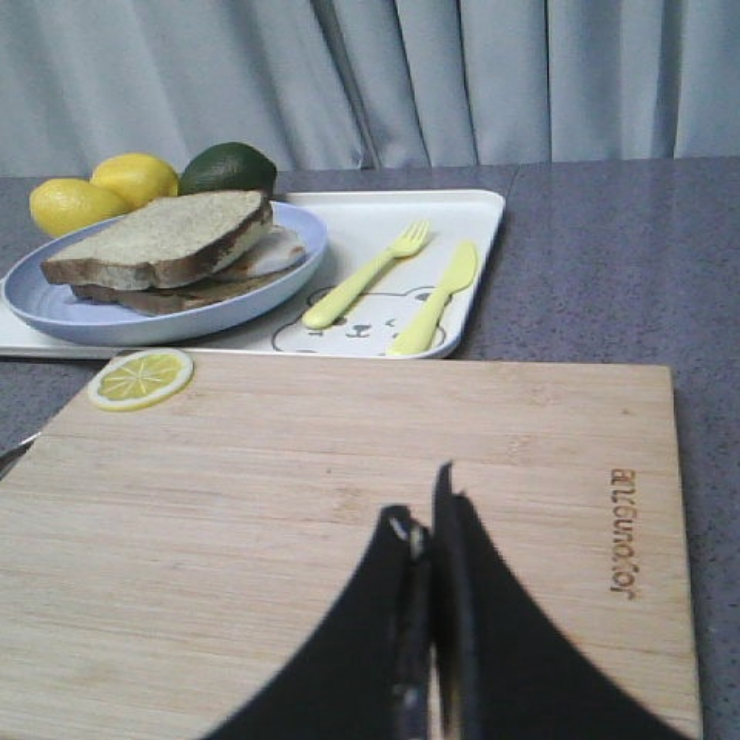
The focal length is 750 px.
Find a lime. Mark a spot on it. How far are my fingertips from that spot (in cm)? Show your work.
Where the fingertips would meet: at (429, 559), depth ≈ 11.7 cm
Lime: at (232, 165), depth ≈ 63.6 cm
Ahead = object depth - fingertip depth = 63.6 - 11.7 = 51.9 cm
Right of the fingertips ≈ -16.3 cm
Down from the fingertips ≈ -19.0 cm
Total distance = sqrt(ahead^2 + right^2 + down^2) = sqrt(51.9^2 + (-16.3)^2 + (-19.0)^2) = 57.6 cm
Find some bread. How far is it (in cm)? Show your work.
Position in the image: (170, 242)
Edge pixels: (87, 284), (265, 196)
Apparent size = sqrt((265 - 87)^2 + (284 - 196)^2) = 199 px
True size ≈ 13.3 cm
Distance = focal length * true size / apparent size = 750 * 13.3 / 199 = 50.1 cm
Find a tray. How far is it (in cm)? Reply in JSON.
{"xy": [363, 222], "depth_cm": 64.3}
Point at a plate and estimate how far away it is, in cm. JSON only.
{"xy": [47, 307], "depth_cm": 52.6}
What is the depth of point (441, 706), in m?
0.097
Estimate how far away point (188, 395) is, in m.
0.427
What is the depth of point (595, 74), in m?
0.676
